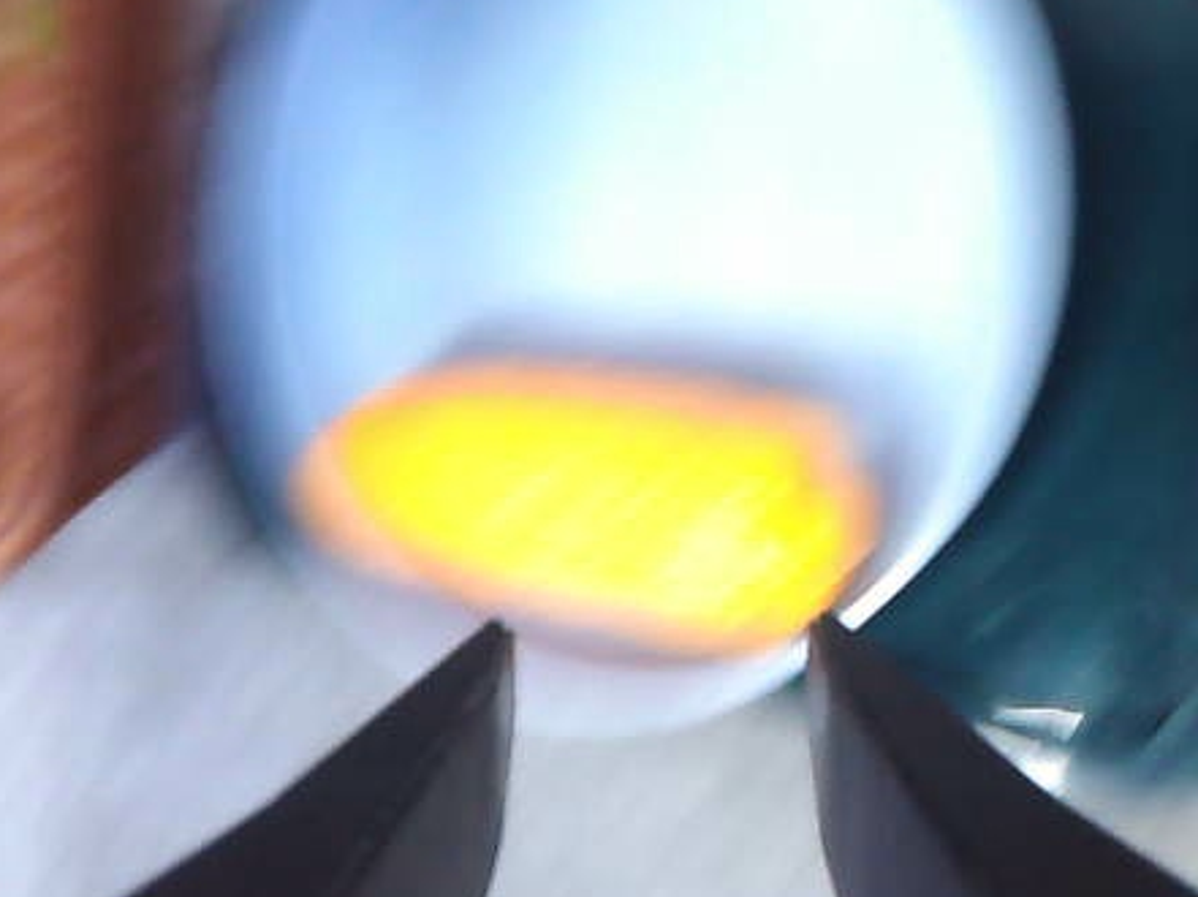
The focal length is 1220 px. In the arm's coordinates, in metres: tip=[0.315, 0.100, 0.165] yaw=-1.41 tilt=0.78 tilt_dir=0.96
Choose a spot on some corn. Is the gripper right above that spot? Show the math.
Corn: at (596, 504)
Where the gripper would land: (1067, 609)
Error right in the image ≈ -0.075 m
Error up in the image ≈ 0.018 m
Image right, in the arm's axes = (cos(yaw), sin(yaw)) = (cos(-1.41), sin(-1.41)) = (0.160, -0.987)
Image up, in the arm's axes = (-sin(yaw), cos(yaw)) = (0.987, 0.160)
Move = error right × image right + error up × image up = -0.075 × (0.160, -0.987) + 0.018 × (0.987, 0.160) = (0.006, 0.077) m
Target = tip + move = (0.315, 0.100) + (0.006, 0.077) = (0.321, 0.177) m
Length of the move = √(0.006² + 0.077²) = 0.077 m
Lined up (within 0.02 m)? 0.077 ≥ 0.02, so no
